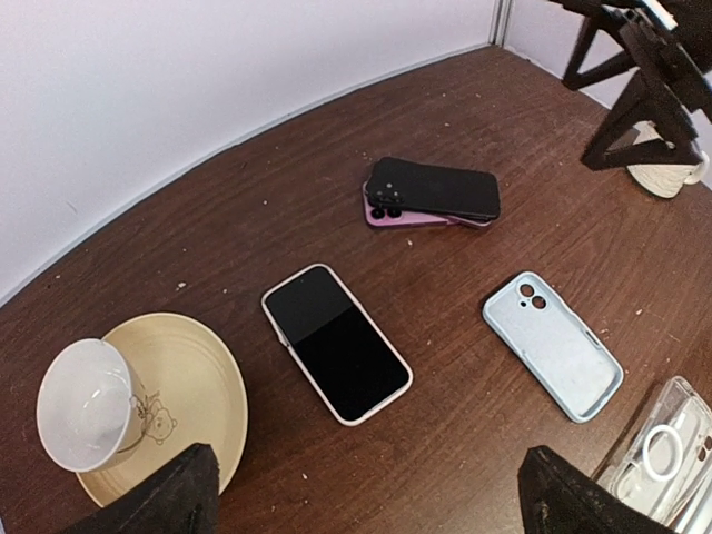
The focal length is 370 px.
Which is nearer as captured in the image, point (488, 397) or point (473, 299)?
point (488, 397)

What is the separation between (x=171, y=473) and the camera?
0.07 metres

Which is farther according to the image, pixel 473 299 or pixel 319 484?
pixel 473 299

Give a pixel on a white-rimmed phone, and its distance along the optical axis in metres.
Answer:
(336, 344), 0.326 metres

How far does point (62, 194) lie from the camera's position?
383 millimetres

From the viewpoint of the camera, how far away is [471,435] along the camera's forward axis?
11.42 inches

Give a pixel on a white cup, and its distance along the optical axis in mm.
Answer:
(83, 403), 273 mm

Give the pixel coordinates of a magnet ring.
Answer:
(668, 446)

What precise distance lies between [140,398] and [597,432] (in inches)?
15.79

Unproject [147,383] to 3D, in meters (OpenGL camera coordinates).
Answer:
(-0.212, -0.101, -0.312)

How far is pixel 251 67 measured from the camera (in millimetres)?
454

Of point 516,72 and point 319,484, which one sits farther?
point 516,72

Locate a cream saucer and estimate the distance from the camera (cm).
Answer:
(189, 389), 31.1 cm

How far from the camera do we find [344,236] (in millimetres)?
401

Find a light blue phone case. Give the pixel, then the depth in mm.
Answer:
[553,345], 326 mm

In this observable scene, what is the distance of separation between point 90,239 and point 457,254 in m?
0.48

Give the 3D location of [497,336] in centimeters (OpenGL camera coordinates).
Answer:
(12.5, -5.4, -33.7)

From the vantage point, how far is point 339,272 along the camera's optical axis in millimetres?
379

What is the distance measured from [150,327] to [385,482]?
262mm

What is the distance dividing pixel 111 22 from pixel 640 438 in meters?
0.69

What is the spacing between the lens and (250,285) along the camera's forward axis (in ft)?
1.22

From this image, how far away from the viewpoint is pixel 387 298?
1.184 ft
